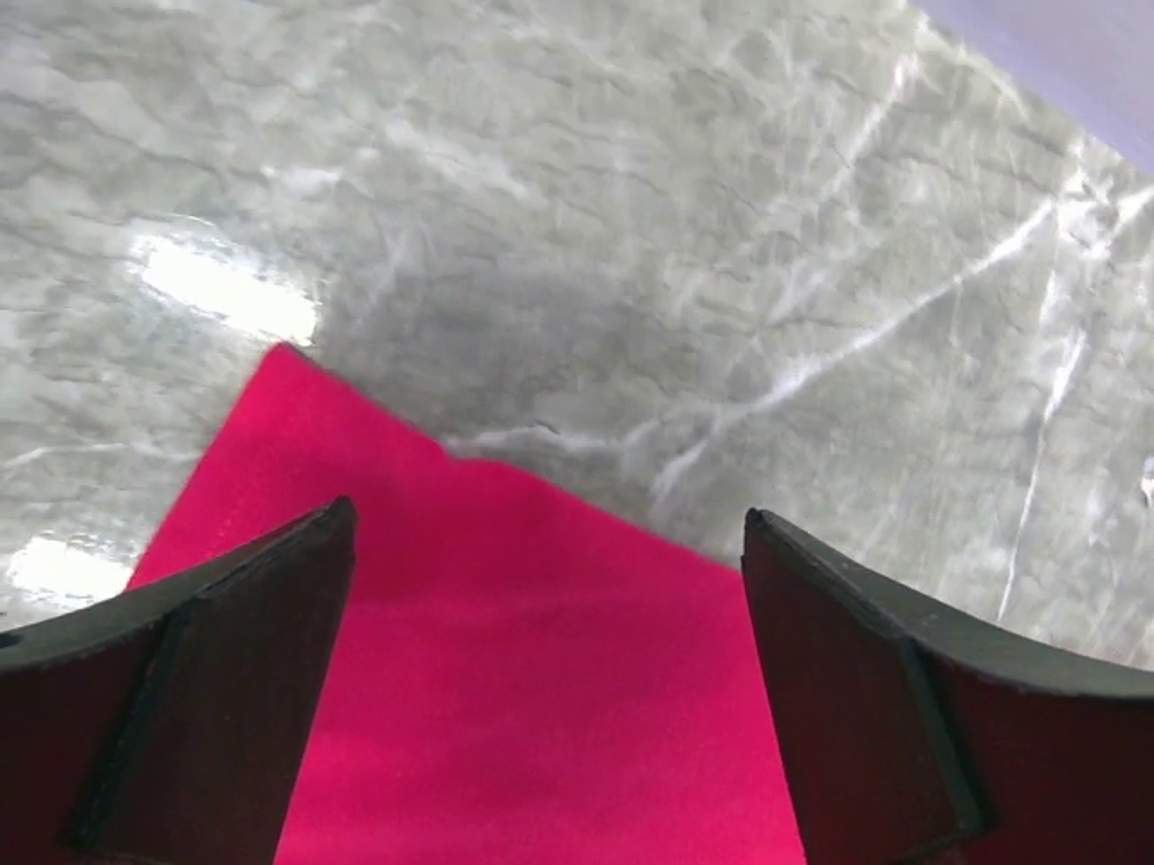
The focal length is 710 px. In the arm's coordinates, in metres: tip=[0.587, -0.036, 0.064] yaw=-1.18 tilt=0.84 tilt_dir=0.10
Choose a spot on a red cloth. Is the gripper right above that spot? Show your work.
Red cloth: pixel (543, 698)
Going straight down, the gripper lands at: (504, 488)
Offset right in the picture ≈ 0.012 m
Offset up in the picture ≈ -0.061 m
Picture right, in the arm's axes = (cos(yaw), sin(yaw)) = (cos(-1.18), sin(-1.18)) = (0.381, -0.925)
Picture up, in the arm's axes = (-sin(yaw), cos(yaw)) = (0.925, 0.381)
Move = offset right · picture right + offset up · picture up = 0.012 · (0.381, -0.925) + (-0.061) · (0.925, 0.381) = (-0.052, -0.034) m
Target = tip + move = (0.587, -0.036) + (-0.052, -0.034) = (0.535, -0.070) m
Length of the move = √((-0.052)² + (-0.034)²) = 0.062 m
Lined up (within 0.02 m)? 0.062 ≥ 0.02, so no
